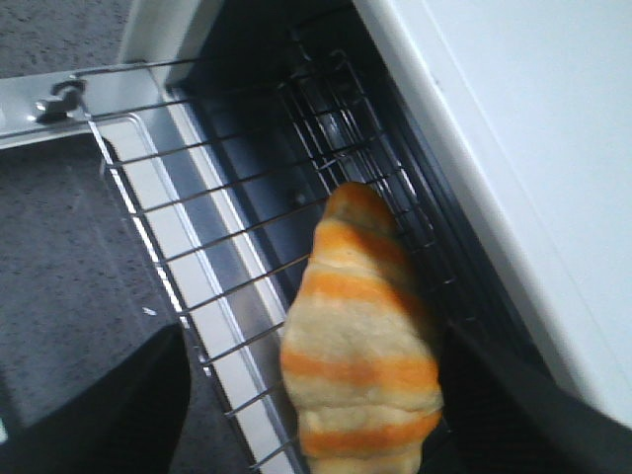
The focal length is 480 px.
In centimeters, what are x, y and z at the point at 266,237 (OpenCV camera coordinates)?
(-3.2, 0.6, 28.5)

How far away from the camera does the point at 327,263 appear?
223 mm

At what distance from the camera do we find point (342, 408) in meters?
0.19

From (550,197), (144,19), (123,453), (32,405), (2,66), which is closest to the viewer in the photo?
(123,453)

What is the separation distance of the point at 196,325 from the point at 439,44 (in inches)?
6.77

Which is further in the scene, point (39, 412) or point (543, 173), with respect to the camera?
point (39, 412)

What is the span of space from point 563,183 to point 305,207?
0.17m

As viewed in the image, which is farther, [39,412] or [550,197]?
[39,412]

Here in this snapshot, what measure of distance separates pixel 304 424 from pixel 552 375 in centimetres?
9.8

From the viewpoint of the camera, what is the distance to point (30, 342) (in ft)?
0.76

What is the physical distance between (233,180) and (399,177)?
0.12 m

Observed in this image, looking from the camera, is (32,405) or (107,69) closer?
(32,405)

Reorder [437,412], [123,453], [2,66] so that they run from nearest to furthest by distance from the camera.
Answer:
[123,453]
[437,412]
[2,66]

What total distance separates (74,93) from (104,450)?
0.742 feet

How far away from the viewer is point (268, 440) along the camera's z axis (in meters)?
0.24

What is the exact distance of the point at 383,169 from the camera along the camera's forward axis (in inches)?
13.45

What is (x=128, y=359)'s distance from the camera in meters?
0.09

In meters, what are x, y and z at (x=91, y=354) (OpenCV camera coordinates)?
(-0.115, 0.064, 0.245)

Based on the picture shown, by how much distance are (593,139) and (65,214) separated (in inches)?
10.16

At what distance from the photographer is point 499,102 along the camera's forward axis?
16.1cm

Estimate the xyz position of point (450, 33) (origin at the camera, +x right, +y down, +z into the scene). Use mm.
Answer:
(42, -62, 156)

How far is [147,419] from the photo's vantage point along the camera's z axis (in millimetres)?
86

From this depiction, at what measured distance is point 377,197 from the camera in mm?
263
